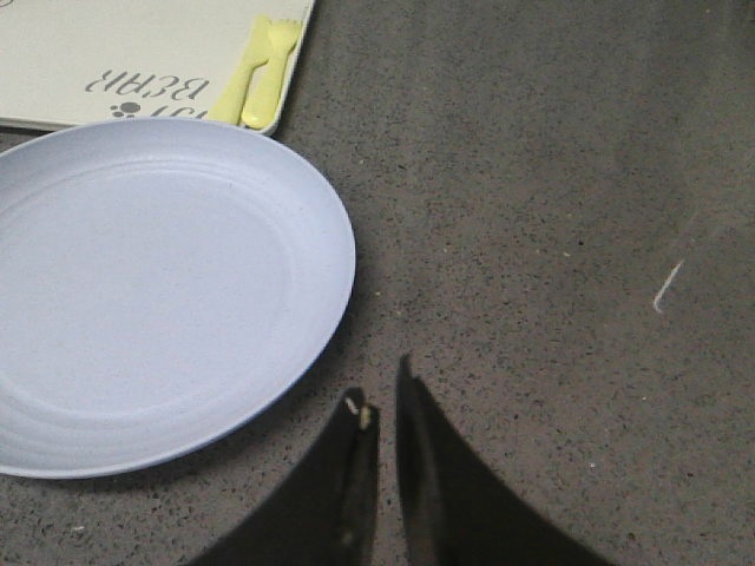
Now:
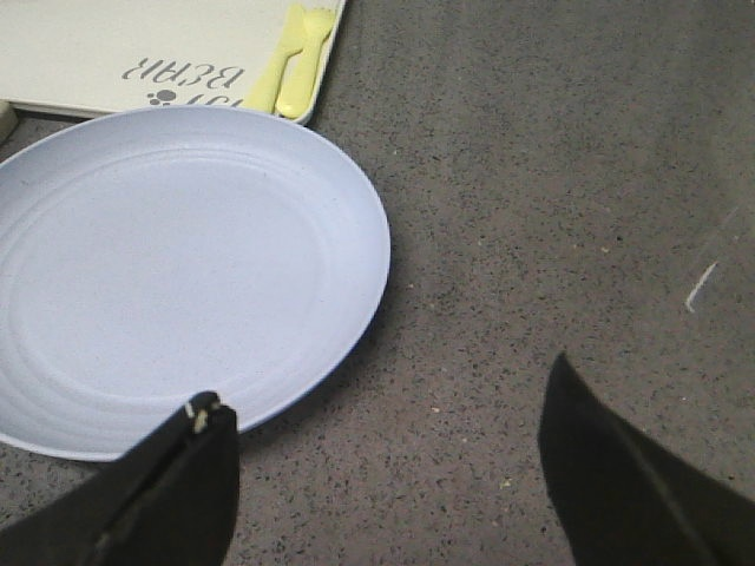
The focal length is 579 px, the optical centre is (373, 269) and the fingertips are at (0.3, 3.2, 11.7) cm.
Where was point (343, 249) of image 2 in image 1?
[309, 258]
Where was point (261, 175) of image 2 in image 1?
[226, 185]
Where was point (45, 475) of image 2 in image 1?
[6, 494]
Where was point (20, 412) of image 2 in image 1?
out of view
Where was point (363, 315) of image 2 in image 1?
[329, 324]
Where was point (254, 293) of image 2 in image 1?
[219, 304]
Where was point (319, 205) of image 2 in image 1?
[285, 215]
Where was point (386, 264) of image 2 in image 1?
[351, 273]
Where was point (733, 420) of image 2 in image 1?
[691, 418]
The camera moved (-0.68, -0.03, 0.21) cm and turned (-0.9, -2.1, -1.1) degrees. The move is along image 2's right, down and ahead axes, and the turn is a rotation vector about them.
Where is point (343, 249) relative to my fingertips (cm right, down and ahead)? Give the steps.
Match in image 1: (309, 258)
Lens distortion: small, but the point shifts too little to triangulate reliably
Depth by eye ≈ 32.2 cm
Right of the camera = (x − centre x) × depth / focal length = (343 − 373) × 32.2 / 579 = -1.7 cm
Down from the camera = (y − centre y) × depth / focal length = (249 − 269) × 32.2 / 579 = -1.1 cm
From the fingertips = (right, down, depth) − fingertips = (-1.7, -1.1, 32.2) − (0.3, 3.2, 11.7) = (-2.0, -4.3, 20.5) cm
Would closing now pinch that exact spot? no
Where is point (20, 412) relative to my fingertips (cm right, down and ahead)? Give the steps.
Match in image 1: out of view, so can't triangulate
Depth by eye ≈ 25.7 cm
Right of the camera ≈ -15.5 cm
Down from the camera ≈ 6.3 cm
From the fingertips = (right, down, depth) − fingertips = (-15.5, 6.3, 25.7) − (0.3, 3.2, 11.7) = (-15.8, 3.1, 14.0) cm
Would closing now pinch that exact spot? no
